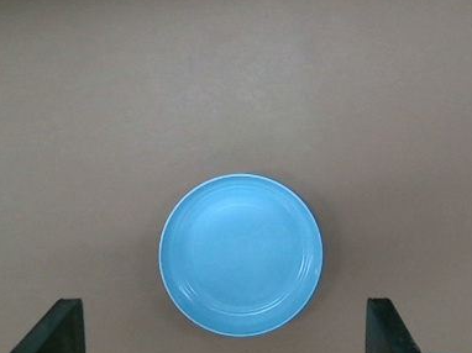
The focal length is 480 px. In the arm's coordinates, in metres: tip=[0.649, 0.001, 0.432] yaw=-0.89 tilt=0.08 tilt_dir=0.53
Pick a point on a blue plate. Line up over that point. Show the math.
Blue plate: at (241, 240)
Spot straight below the gripper: (245, 175)
Error right in the image ≈ -0.007 m
Error up in the image ≈ -0.083 m
Image right, in the arm's axes = (cos(yaw), sin(yaw)) = (cos(-0.89), sin(-0.89)) = (0.629, -0.777)
Image up, in the arm's axes = (-sin(yaw), cos(yaw)) = (0.777, 0.629)
Move = error right × image right + error up × image up = -0.007 × (0.629, -0.777) + (-0.083) × (0.777, 0.629) = (-0.069, -0.047) m
Goal = tip + move = (0.649, 0.001) + (-0.069, -0.047) = (0.580, -0.046) m
Length of the move = √((-0.069)² + (-0.047)²) = 0.083 m
Lined up to begin with (within 0.02 m)? 0.083 ≥ 0.02, so no
